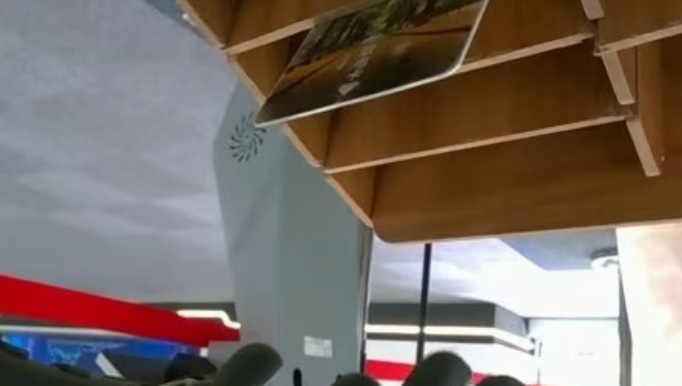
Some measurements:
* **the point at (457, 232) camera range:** 19.3 cm.
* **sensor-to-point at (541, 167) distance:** 18.6 cm.
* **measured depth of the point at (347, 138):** 20.0 cm.
